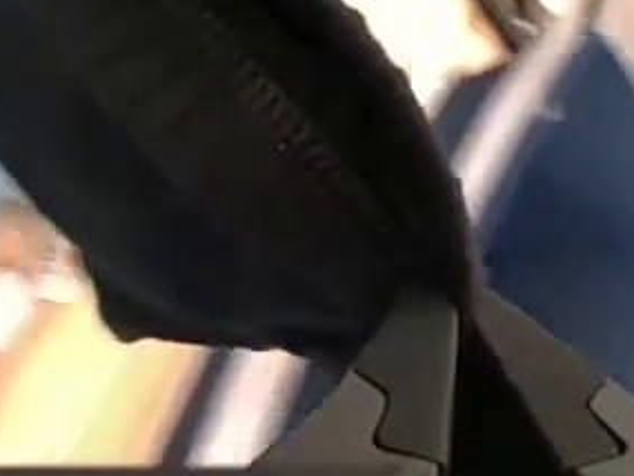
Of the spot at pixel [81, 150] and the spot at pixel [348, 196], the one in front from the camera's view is the spot at pixel [348, 196].
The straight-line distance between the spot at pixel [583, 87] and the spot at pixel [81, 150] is 36 cm.
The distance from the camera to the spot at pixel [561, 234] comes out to 57 cm.
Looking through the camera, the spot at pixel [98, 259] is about 15 cm away.
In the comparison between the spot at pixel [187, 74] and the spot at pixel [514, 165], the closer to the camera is the spot at pixel [187, 74].
